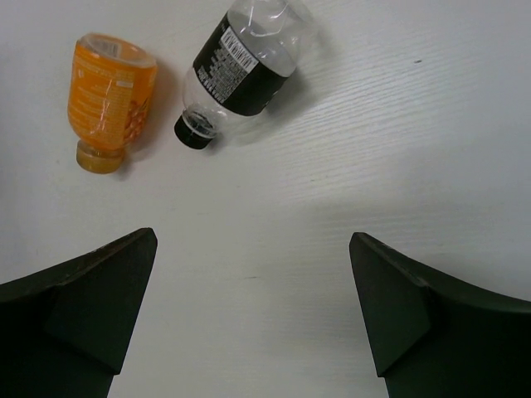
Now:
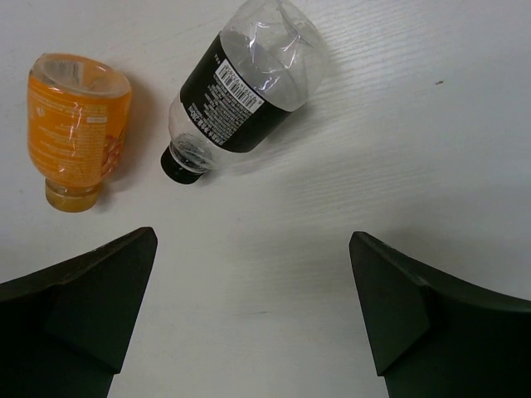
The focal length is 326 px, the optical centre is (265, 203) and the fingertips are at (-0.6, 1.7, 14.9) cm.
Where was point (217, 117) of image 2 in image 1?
[220, 76]
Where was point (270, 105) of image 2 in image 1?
[265, 68]
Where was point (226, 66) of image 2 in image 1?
[229, 32]
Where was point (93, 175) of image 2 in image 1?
[117, 136]
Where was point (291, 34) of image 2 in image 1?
[281, 5]
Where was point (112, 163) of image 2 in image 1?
[134, 129]
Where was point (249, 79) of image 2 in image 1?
[247, 43]
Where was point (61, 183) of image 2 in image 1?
[90, 142]
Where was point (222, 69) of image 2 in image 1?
[226, 35]
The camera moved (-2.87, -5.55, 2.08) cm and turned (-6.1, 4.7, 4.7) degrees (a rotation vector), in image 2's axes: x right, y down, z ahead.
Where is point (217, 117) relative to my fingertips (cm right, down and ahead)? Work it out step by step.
Match in image 1: (220, 76)
Lens distortion: small
Without the rotation = (220, 76) rotated by (6.1, -4.7, -4.7) degrees = (177, 37)
Parallax in y = 37 - 117 = -80 px
Pixels from centre = 37 - 203 = -166 px
Depth = (focal length * move down - pixels from centre * move ahead) / parallax = (326 * (-5.55) - (-166) * 2.08) / (-80) = (-1809.3 - (-345.28)) / (-80) = -1464.02 / (-80) = 18.3 cm
Right of the camera = (x - centre x) * depth / focal length = (217 - 265) * 18.3 / 326 = -2.7 cm
Down from the camera = (y - centre y) * depth / focal length = (117 - 203) * 18.3 / 326 = -4.8 cm
From the fingertips = (right, down, depth) - fingertips = (-2.7, -4.8, 18.3) - (-0.6, 1.7, 14.9) = (-2.1, -6.5, 3.4) cm
Between the fingers? no
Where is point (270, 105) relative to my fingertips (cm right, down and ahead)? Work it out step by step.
Match in image 1: (265, 68)
Lens distortion: small
Without the rotation = (265, 68) rotated by (6.1, -4.7, -4.7) degrees = (224, 26)
Parallax in y = 26 - 105 = -79 px
Pixels from centre = 26 - 203 = -177 px
Depth = (focal length * move down - pixels from centre * move ahead) / parallax = (326 * (-5.55) - (-177) * 2.08) / (-79) = (-1809.3 - (-368.16)) / (-79) = -1441.14 / (-79) = 18.2 cm
Right of the camera = (x - centre x) * depth / focal length = (270 - 265) * 18.2 / 326 = 0.3 cm
Down from the camera = (y - centre y) * depth / focal length = (105 - 203) * 18.2 / 326 = -5.5 cm
From the fingertips = (right, down, depth) - fingertips = (0.3, -5.5, 18.2) - (-0.6, 1.7, 14.9) = (0.9, -7.2, 3.3) cm
Between the fingers? no
